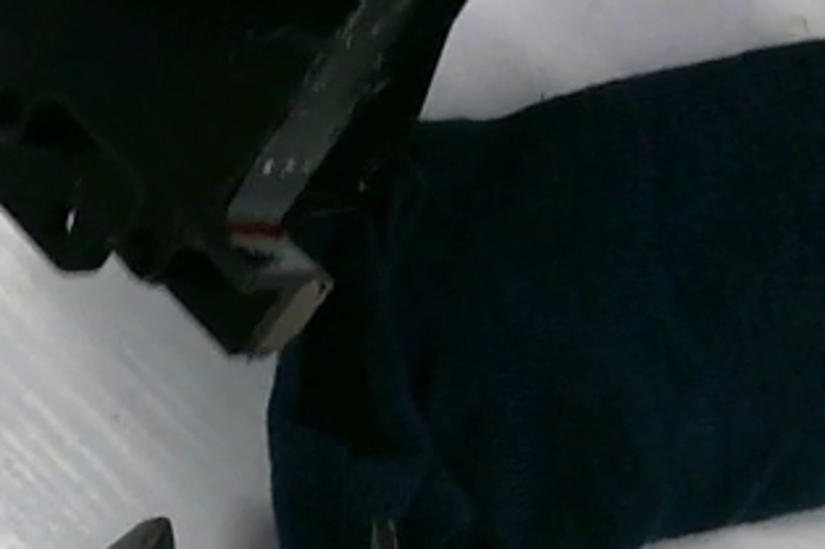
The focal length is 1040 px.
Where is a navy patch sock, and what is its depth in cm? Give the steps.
Location: (776, 282)
Opposite edges: (614, 85), (758, 519)
Span in the image = √((758 - 614)² + (519 - 85)²) = 457 px
Physical span ≈ 8.1 cm
Depth = focal length · physical span / span in the image = 1040 · 8.1 / 457 = 18.4 cm
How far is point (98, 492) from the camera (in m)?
0.183
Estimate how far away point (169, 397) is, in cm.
18.5
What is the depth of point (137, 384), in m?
0.185
